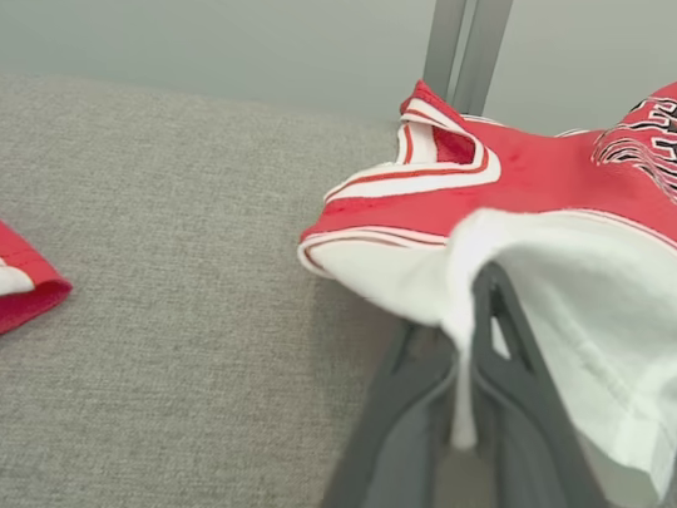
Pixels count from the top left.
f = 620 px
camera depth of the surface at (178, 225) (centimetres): 27
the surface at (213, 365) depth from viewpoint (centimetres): 22
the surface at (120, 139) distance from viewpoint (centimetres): 33
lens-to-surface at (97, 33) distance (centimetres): 68
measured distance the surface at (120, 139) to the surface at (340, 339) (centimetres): 18
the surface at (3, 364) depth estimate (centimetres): 21
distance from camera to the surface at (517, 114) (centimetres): 70
